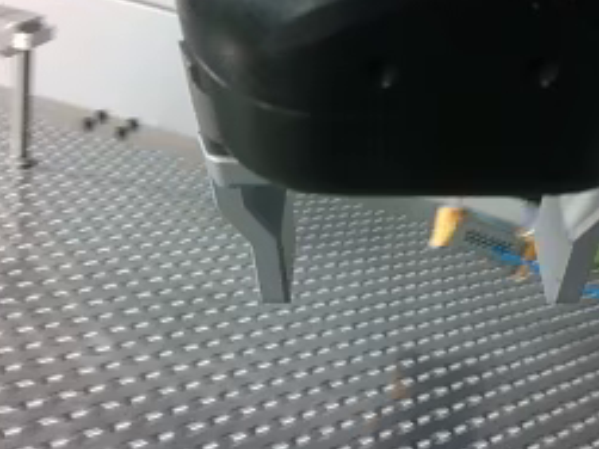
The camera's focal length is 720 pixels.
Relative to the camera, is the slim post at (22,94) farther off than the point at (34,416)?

yes

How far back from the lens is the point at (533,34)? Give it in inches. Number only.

3.0

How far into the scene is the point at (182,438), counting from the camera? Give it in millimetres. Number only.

333

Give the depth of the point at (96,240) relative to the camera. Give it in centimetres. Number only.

48.8

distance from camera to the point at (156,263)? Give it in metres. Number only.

0.474

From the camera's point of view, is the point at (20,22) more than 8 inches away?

yes

